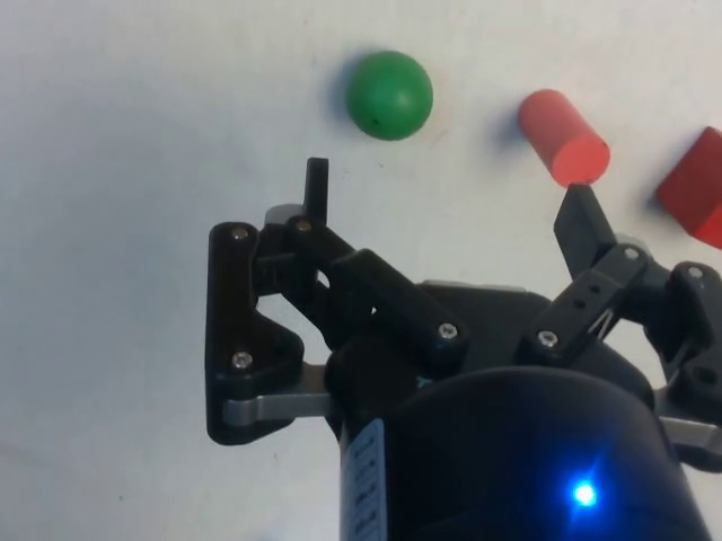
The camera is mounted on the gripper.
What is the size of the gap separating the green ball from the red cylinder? 5.7 cm.
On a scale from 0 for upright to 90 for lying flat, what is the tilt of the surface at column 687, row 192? 3°.
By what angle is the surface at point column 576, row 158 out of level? 7°.
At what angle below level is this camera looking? 54°.
